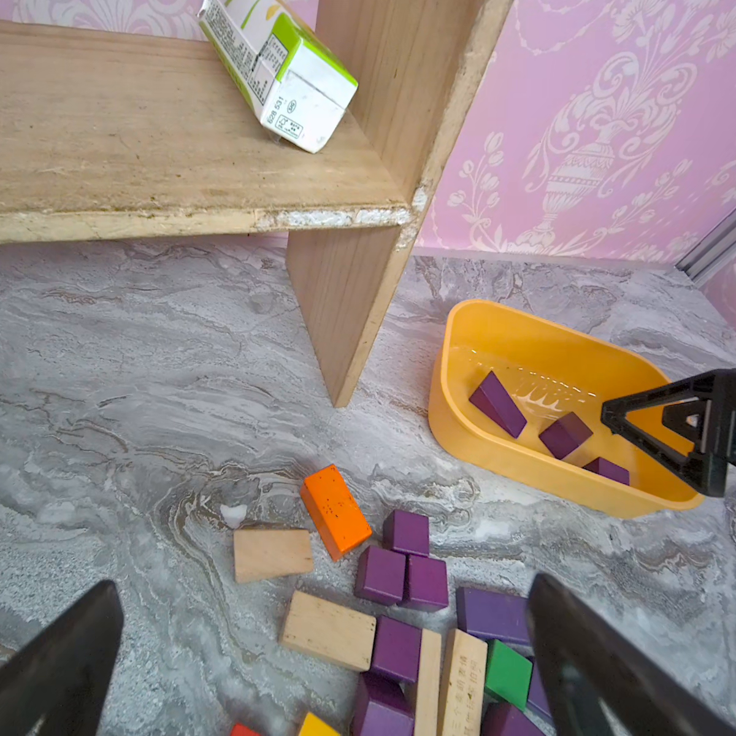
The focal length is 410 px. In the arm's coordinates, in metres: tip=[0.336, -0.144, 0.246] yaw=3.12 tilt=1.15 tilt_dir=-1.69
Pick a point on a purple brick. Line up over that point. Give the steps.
Purple brick: at (492, 400)
Spot straight below the gripper: (251, 669)
Error right in the picture ~ 0.217 m
Error up in the picture ~ 0.214 m
Picture right, in the arm's axes = (cos(yaw), sin(yaw)) = (cos(3.12), sin(3.12)) = (-1.000, 0.022)
Picture up, in the arm's axes = (-sin(yaw), cos(yaw)) = (-0.022, -1.000)
Move = error right * picture right + error up * picture up = 0.217 * (-1.000, 0.022) + 0.214 * (-0.022, -1.000) = (-0.222, -0.209) m
Target = tip + move = (0.336, -0.144) + (-0.222, -0.209) = (0.114, -0.353) m
Length of the move = sqrt((-0.222)**2 + (-0.209)**2) = 0.305 m
Already lined up (within 0.02 m)? 0.305 >= 0.02, so no
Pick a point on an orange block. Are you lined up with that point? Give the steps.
Orange block: at (332, 507)
Spot straight below the gripper: (251, 669)
Error right in the picture ~ 0.049 m
Error up in the picture ~ 0.097 m
Picture right, in the arm's axes = (cos(yaw), sin(yaw)) = (cos(3.12), sin(3.12)) = (-1.000, 0.022)
Picture up, in the arm's axes = (-sin(yaw), cos(yaw)) = (-0.022, -1.000)
Move = error right * picture right + error up * picture up = 0.049 * (-1.000, 0.022) + 0.097 * (-0.022, -1.000) = (-0.051, -0.096) m
Target = tip + move = (0.336, -0.144) + (-0.051, -0.096) = (0.285, -0.240) m
Length of the move = sqrt((-0.051)**2 + (-0.096)**2) = 0.109 m
Lined up (within 0.02 m)? 0.109 >= 0.02, so no
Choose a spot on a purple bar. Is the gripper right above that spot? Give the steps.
Purple bar: at (406, 527)
Spot straight below the gripper: (251, 669)
Error right in the picture ~ 0.108 m
Error up in the picture ~ 0.086 m
Picture right, in the arm's axes = (cos(yaw), sin(yaw)) = (cos(3.12), sin(3.12)) = (-1.000, 0.022)
Picture up, in the arm's axes = (-sin(yaw), cos(yaw)) = (-0.022, -1.000)
Move = error right * picture right + error up * picture up = 0.108 * (-1.000, 0.022) + 0.086 * (-0.022, -1.000) = (-0.110, -0.084) m
Target = tip + move = (0.336, -0.144) + (-0.110, -0.084) = (0.226, -0.228) m
Length of the move = sqrt((-0.110)**2 + (-0.084)**2) = 0.138 m
Lined up (within 0.02 m)? 0.138 >= 0.02, so no
